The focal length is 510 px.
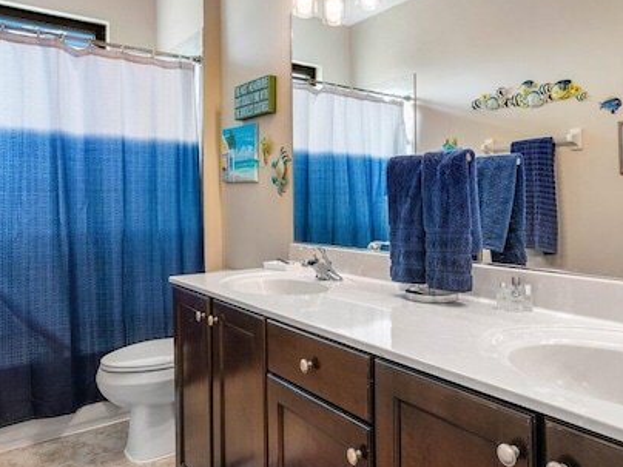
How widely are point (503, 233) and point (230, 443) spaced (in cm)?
105

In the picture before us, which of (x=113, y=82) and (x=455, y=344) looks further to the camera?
(x=113, y=82)

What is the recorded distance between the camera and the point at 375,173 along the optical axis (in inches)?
72.9

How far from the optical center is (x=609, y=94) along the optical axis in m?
1.14

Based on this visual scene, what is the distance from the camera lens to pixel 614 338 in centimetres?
100

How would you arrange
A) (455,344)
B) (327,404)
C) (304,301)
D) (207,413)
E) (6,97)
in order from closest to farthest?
1. (455,344)
2. (327,404)
3. (304,301)
4. (207,413)
5. (6,97)

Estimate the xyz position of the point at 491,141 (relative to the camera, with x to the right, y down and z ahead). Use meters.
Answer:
(0.51, -0.27, 1.42)

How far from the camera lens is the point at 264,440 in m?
1.46

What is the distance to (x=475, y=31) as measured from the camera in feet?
4.81

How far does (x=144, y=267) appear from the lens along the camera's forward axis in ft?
9.16

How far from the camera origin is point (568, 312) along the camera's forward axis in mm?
1218

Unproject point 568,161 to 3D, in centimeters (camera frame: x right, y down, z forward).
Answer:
(65, -18, 124)

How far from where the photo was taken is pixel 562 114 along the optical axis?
1.24 m

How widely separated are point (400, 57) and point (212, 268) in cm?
166

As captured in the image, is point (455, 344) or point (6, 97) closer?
point (455, 344)

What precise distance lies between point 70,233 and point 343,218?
1388mm

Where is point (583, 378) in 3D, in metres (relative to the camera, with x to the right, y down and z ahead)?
(0.54, 0.29, 0.98)

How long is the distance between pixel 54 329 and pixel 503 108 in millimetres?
2260

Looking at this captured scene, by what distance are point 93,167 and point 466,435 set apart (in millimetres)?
2332

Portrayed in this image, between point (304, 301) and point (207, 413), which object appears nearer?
point (304, 301)

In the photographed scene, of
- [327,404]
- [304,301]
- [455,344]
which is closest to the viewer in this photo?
[455,344]

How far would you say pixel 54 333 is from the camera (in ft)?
8.50

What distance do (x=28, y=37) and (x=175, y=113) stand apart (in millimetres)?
712
